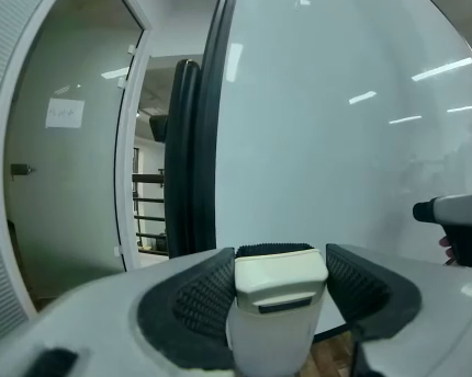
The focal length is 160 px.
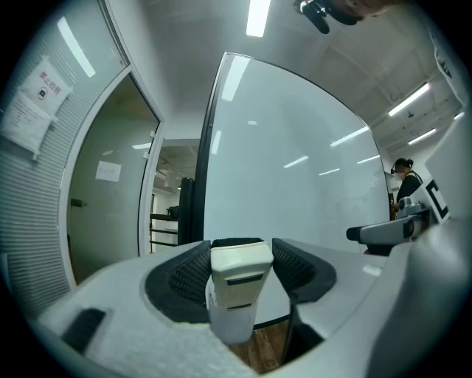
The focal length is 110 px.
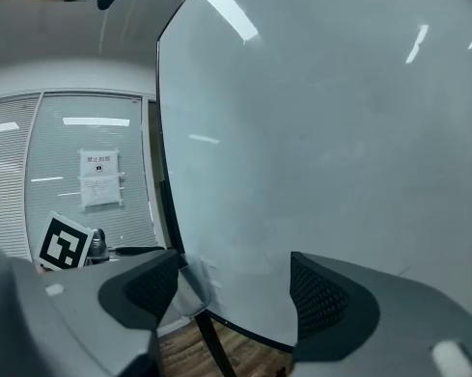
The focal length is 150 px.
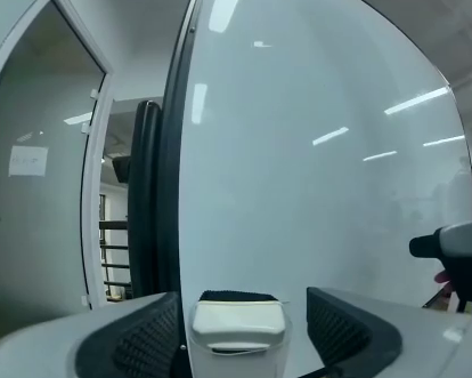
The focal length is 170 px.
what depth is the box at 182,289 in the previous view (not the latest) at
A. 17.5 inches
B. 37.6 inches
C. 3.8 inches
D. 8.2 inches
D. 8.2 inches
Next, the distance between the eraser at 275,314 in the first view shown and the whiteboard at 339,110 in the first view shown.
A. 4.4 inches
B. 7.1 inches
B. 7.1 inches
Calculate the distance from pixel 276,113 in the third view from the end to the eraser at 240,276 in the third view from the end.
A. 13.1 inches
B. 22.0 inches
A. 13.1 inches
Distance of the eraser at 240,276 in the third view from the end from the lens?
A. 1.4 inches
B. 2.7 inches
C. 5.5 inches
B. 2.7 inches
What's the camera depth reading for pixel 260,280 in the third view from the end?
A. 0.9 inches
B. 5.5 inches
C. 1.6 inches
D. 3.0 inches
D. 3.0 inches
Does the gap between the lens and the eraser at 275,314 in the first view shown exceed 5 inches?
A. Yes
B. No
B. No
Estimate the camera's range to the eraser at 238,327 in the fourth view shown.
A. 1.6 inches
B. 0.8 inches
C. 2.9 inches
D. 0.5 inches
C. 2.9 inches
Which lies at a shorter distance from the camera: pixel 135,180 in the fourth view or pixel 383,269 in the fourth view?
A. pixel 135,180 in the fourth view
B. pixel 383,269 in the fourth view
A. pixel 135,180 in the fourth view
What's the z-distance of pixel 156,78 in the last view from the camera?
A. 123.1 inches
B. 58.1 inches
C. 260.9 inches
B. 58.1 inches
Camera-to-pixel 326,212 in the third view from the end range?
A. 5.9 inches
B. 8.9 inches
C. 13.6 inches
B. 8.9 inches
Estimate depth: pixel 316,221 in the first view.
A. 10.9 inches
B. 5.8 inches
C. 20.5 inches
B. 5.8 inches
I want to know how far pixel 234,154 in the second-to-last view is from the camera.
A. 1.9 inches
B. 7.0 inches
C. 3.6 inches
B. 7.0 inches
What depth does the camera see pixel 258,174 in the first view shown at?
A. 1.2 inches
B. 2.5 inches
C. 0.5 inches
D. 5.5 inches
D. 5.5 inches
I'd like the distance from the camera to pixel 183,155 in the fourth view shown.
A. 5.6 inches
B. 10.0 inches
A. 5.6 inches
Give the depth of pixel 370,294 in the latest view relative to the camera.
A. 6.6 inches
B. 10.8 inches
A. 6.6 inches
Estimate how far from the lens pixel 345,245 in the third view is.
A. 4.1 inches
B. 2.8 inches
A. 4.1 inches
